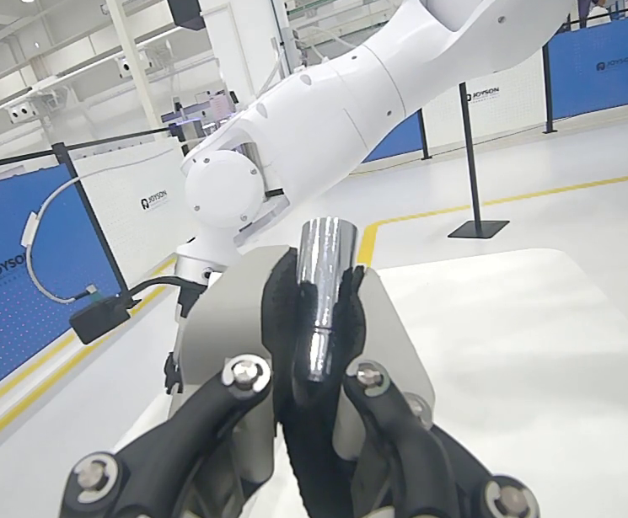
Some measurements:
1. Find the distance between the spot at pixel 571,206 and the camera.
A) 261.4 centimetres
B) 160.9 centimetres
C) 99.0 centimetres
A)
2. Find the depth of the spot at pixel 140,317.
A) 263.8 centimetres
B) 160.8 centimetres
A)
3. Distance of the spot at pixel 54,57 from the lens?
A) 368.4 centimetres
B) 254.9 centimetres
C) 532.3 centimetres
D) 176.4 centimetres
C)
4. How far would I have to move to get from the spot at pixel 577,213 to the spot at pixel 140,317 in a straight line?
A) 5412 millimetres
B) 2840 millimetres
B)
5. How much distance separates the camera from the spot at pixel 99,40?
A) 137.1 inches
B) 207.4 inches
B)
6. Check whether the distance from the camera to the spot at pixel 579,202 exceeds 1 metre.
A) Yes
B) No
A)
